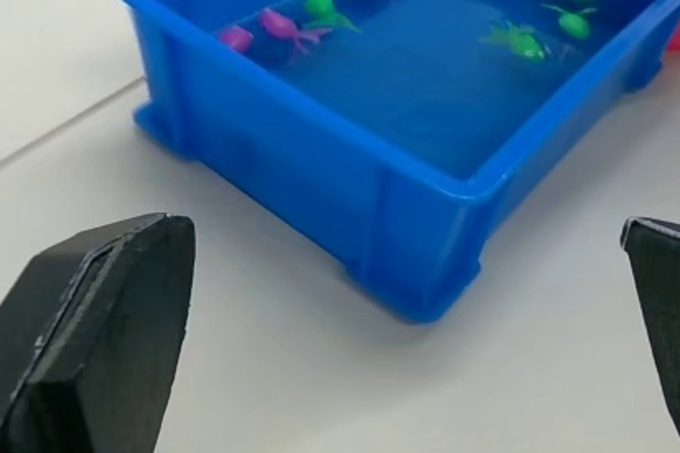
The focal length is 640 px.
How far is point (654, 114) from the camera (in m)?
0.38
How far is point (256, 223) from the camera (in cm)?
28.3
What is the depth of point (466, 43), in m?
0.38
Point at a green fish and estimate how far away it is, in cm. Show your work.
Location: (521, 40)
Opposite edges: (492, 27), (549, 52)
Size in the image = sqrt((549 - 492)^2 + (52 - 27)^2) = 62 px
Physical size: about 3.8 cm
Distance = focal length * physical size / size in the image = 640 * 3.8 / 62 = 39.2 cm
